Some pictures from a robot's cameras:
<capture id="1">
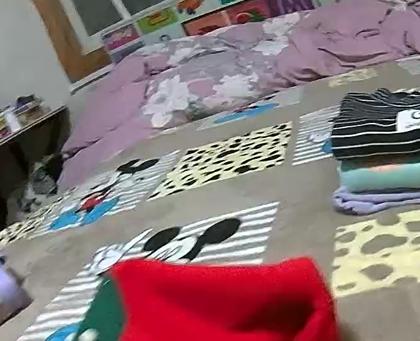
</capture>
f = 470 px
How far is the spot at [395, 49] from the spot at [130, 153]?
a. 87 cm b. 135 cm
a.
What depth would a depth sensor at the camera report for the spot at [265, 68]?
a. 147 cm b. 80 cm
a.
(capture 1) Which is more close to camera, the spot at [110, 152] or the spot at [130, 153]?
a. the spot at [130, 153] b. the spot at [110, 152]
a.
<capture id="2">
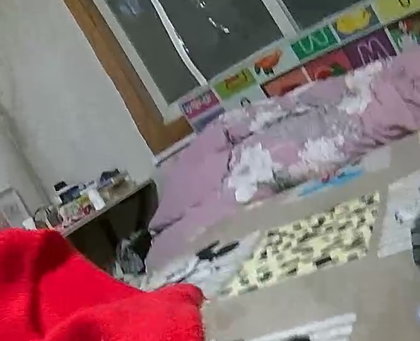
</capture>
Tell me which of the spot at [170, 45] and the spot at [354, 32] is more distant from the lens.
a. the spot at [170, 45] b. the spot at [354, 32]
a.
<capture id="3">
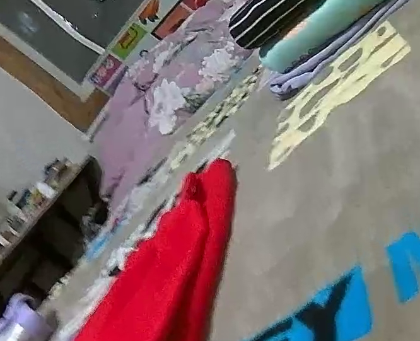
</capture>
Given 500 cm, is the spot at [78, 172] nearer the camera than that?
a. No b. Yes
b.
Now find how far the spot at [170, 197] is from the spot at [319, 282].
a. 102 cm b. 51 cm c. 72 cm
b.
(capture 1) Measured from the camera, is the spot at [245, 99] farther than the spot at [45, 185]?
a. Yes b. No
b.
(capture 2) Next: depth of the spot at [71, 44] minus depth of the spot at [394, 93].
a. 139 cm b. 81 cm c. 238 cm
b.
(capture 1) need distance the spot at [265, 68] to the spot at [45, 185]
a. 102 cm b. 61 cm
a.
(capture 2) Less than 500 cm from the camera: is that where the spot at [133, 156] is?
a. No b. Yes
b.
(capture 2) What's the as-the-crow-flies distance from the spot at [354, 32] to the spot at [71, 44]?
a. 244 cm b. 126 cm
b.
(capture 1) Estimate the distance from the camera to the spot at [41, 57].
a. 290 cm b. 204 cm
b.
